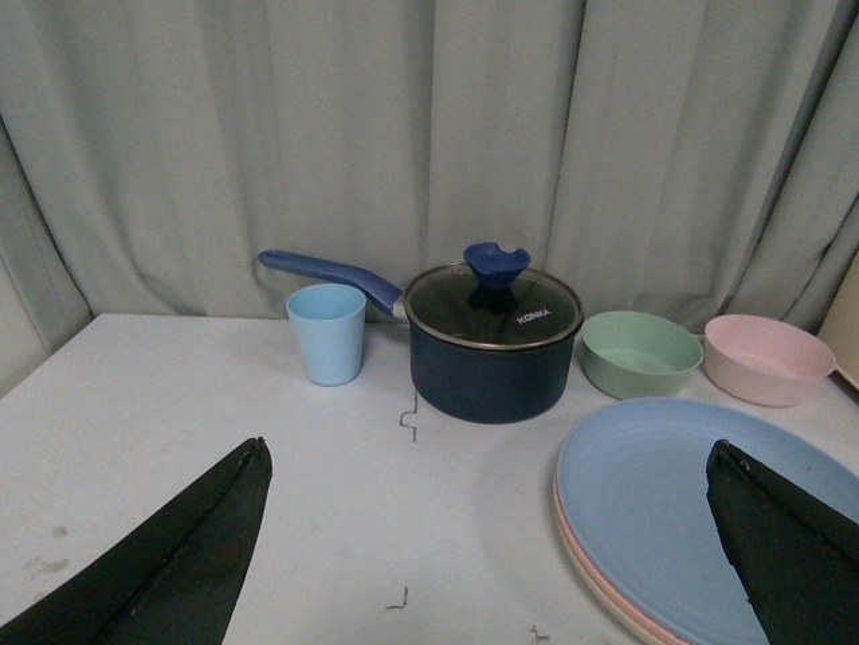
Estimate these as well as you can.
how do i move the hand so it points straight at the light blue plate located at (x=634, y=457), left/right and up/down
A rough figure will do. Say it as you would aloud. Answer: right: six inches / down: ten inches
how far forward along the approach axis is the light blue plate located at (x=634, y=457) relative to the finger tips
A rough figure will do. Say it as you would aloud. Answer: ten inches
